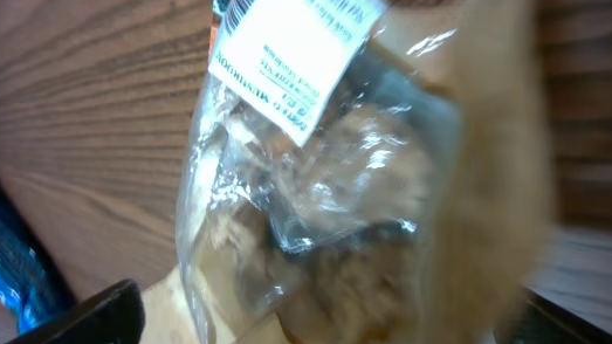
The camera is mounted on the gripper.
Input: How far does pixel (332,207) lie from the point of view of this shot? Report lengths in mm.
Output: About 132 mm from the camera.
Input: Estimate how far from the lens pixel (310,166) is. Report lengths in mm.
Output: I'd say 130 mm.
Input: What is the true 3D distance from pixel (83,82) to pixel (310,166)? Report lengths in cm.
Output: The distance is about 15.2 cm.
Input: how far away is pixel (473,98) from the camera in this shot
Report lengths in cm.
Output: Approximately 10.4 cm.
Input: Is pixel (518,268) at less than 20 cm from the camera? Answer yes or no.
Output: Yes.
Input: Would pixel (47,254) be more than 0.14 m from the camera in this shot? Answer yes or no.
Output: Yes.
